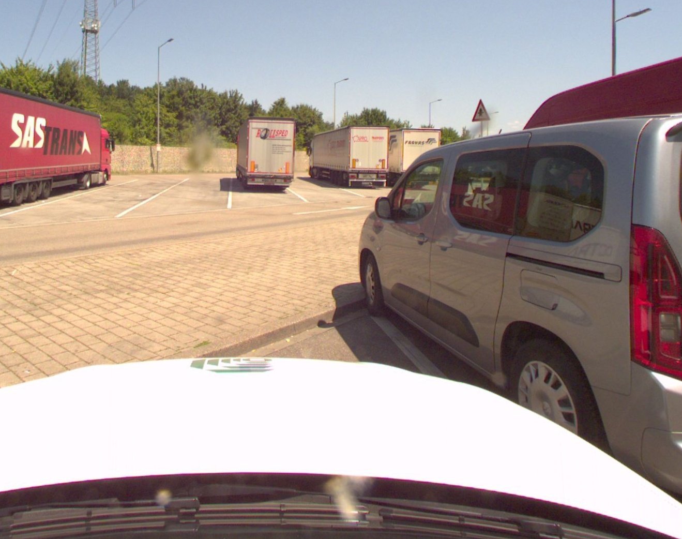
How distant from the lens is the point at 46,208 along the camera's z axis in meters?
15.6

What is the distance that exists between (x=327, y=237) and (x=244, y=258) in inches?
114

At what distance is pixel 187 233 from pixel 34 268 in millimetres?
4827

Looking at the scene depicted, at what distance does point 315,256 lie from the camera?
8.11 m

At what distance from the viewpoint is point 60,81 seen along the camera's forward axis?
3810cm

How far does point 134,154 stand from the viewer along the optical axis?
43073 mm

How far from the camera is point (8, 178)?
14.7 m

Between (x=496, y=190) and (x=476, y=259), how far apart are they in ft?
1.48

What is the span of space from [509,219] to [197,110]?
2157 inches

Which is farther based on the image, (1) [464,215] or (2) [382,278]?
(2) [382,278]

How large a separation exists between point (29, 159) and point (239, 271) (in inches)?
557

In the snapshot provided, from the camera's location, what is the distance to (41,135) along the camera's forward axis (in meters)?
17.0

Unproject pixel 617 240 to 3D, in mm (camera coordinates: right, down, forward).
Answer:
(1126, -147, 2469)

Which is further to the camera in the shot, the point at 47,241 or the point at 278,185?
the point at 278,185

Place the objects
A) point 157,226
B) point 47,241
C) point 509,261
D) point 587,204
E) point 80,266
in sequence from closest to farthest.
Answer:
point 587,204 < point 509,261 < point 80,266 < point 47,241 < point 157,226

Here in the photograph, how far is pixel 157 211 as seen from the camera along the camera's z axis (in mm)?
16633

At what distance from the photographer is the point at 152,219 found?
14.1m

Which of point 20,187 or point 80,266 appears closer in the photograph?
point 80,266

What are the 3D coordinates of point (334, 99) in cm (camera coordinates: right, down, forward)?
(-85, -2255, 6715)

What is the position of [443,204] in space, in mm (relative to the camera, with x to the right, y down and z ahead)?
(720, -489, 3963)

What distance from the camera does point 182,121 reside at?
50.9 m

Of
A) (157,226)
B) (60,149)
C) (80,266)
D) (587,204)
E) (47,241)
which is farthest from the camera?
(60,149)

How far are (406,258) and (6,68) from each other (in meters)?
45.4
